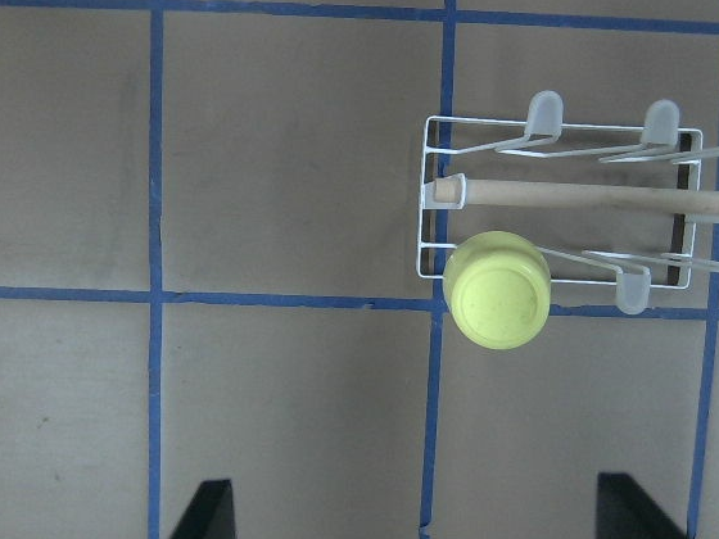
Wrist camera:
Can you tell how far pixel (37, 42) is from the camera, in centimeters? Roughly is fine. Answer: Approximately 48 cm
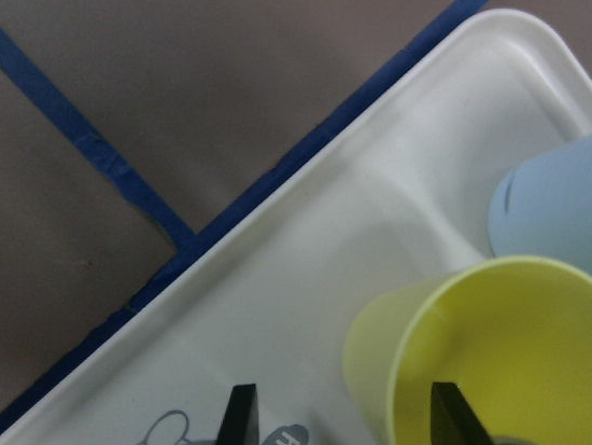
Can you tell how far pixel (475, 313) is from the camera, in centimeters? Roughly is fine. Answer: Approximately 19 cm
